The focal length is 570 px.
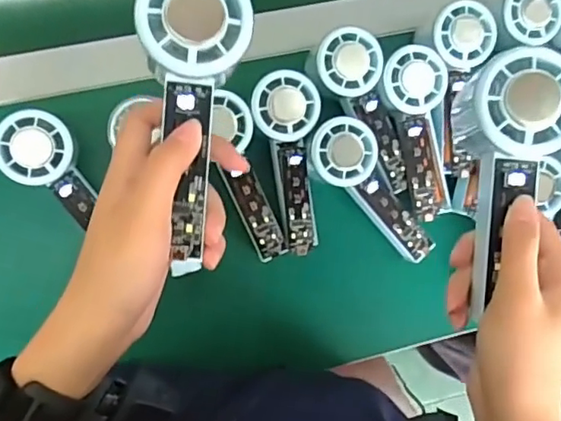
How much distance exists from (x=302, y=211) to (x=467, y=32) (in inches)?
8.29

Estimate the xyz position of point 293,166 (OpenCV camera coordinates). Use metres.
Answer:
(0.011, -0.038, 0.490)

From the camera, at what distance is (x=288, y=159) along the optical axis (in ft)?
1.597

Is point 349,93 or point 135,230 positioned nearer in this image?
point 135,230

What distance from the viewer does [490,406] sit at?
306mm

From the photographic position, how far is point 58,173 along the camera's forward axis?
45.4 centimetres

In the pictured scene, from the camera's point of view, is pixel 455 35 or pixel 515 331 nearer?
pixel 515 331

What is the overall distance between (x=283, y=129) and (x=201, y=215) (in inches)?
7.63

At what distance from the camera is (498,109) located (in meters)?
0.310

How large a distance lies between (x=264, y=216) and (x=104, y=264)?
22.9cm

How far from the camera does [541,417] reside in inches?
11.46

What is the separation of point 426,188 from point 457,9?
0.159 metres

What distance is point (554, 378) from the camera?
301 mm

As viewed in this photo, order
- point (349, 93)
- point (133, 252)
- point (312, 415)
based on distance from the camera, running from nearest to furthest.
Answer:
1. point (133, 252)
2. point (312, 415)
3. point (349, 93)

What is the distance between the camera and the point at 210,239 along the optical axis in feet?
1.008

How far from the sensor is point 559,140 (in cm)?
30.6

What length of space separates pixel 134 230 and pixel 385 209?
28.2 centimetres

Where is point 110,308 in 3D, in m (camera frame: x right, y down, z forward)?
(-0.082, 0.047, 0.277)

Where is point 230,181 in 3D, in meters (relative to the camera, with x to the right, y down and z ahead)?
(-0.042, -0.025, 0.485)

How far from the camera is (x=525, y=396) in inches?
11.53

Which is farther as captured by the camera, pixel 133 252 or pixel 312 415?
pixel 312 415

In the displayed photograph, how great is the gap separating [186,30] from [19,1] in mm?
844

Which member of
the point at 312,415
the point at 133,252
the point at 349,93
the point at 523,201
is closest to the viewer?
the point at 133,252
